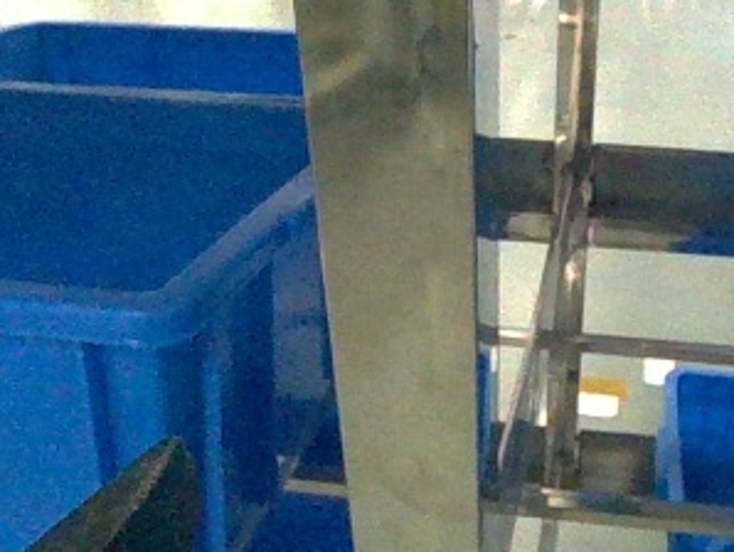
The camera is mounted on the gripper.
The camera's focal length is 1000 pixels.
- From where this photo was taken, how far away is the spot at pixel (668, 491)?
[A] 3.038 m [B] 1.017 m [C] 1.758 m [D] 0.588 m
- [B]
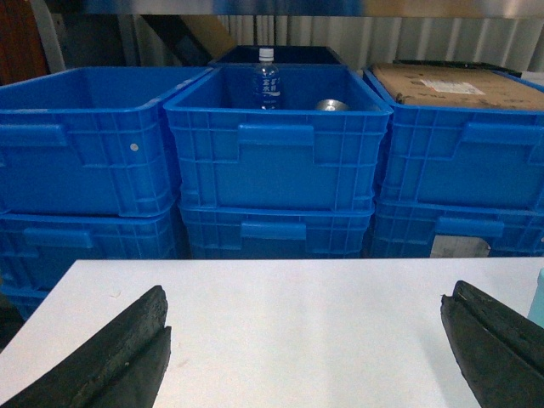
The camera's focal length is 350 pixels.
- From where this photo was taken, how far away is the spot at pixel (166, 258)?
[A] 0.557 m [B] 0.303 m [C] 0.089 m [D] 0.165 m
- [A]
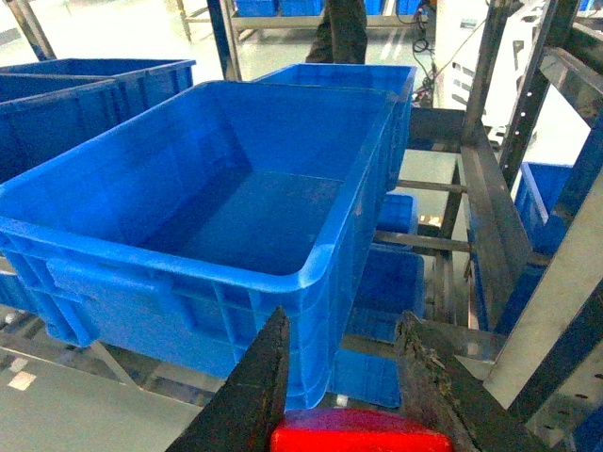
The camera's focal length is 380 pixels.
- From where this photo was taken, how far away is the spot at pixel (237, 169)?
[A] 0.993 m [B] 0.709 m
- [B]
